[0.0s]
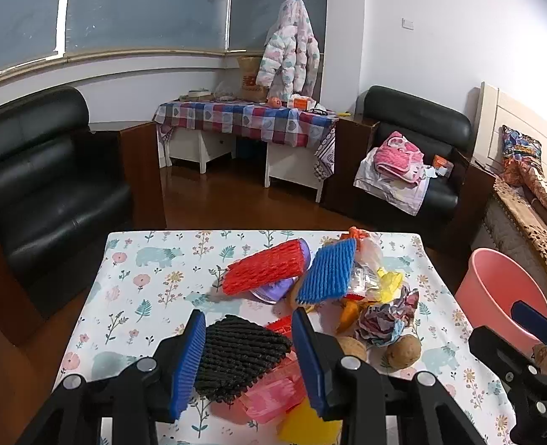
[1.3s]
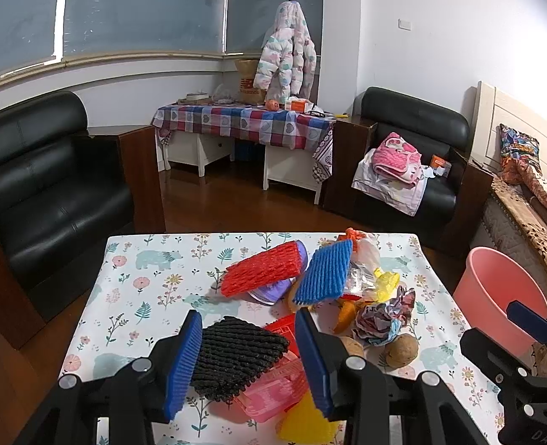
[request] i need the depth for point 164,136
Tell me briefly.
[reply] That's 1.81 metres.
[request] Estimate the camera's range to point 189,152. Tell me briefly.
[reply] The depth is 1.84 metres.
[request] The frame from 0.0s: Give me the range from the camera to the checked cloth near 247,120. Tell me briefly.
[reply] It's roughly 1.49 metres from the lens.
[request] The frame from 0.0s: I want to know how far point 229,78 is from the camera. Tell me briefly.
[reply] 2.10 metres or so.
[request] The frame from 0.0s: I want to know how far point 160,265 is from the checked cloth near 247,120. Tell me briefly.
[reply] Somewhere around 1.36 metres.
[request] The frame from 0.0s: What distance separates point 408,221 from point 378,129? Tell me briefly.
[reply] roughly 0.66 metres
